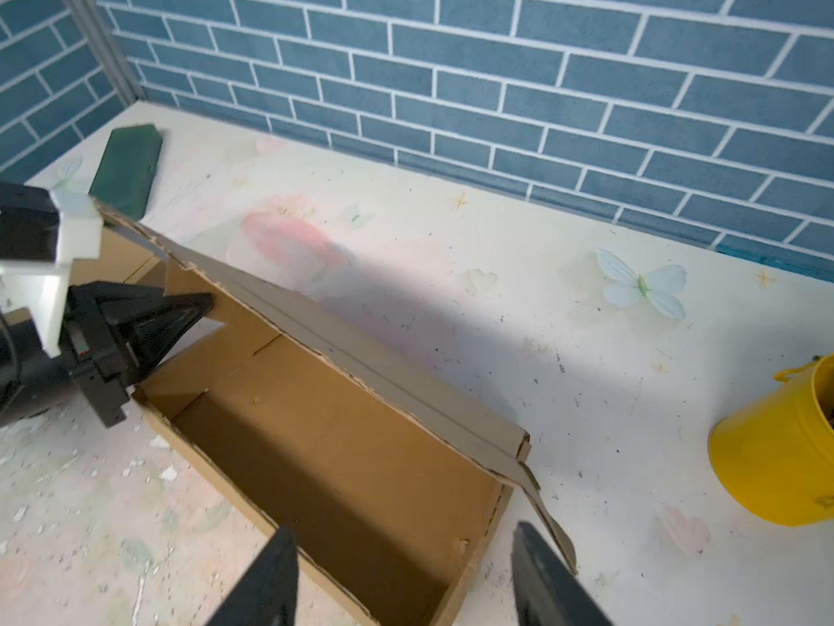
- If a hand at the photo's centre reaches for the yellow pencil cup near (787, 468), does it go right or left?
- right
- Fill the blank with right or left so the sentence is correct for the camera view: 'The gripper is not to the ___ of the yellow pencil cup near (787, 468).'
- right
